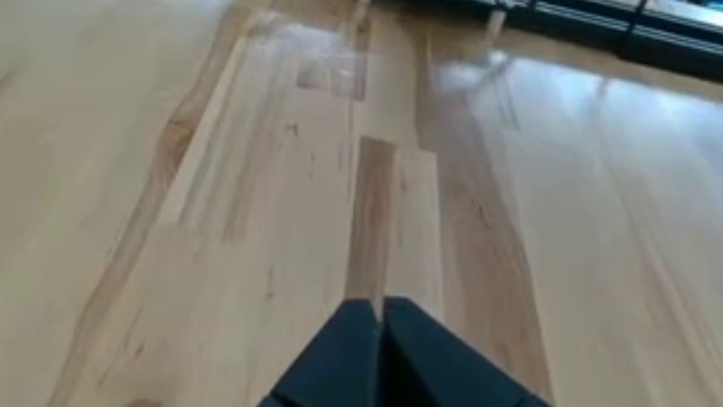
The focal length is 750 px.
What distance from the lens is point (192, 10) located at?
504mm

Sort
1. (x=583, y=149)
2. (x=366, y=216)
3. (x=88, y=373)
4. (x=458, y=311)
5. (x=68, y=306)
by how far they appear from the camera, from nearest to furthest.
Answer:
(x=88, y=373) → (x=68, y=306) → (x=458, y=311) → (x=366, y=216) → (x=583, y=149)

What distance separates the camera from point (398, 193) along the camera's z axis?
39.1cm

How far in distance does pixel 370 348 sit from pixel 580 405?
0.242m

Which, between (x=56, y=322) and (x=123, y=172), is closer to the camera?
(x=56, y=322)

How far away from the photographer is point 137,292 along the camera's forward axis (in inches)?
11.53

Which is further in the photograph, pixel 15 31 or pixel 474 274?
pixel 15 31

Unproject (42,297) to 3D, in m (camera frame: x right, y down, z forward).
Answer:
(-0.122, 0.036, 0.279)

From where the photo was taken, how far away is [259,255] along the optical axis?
32.8 cm

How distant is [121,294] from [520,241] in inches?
7.79

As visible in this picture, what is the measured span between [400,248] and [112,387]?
0.150m

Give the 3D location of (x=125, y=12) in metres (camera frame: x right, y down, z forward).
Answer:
(-0.153, -0.124, 0.478)

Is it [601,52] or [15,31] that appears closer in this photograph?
[15,31]

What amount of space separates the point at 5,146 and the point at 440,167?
0.224 meters

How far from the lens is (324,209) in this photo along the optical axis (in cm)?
36.5

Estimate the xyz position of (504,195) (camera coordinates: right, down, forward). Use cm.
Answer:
(7.7, -0.4, 41.4)

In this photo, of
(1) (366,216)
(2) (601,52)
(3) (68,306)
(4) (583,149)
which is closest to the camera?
(3) (68,306)

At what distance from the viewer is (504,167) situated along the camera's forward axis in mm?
436

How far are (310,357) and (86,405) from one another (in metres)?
0.192

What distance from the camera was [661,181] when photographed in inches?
18.41

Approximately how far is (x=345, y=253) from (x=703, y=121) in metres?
0.339

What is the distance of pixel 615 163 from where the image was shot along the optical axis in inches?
18.62

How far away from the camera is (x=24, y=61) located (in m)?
0.404
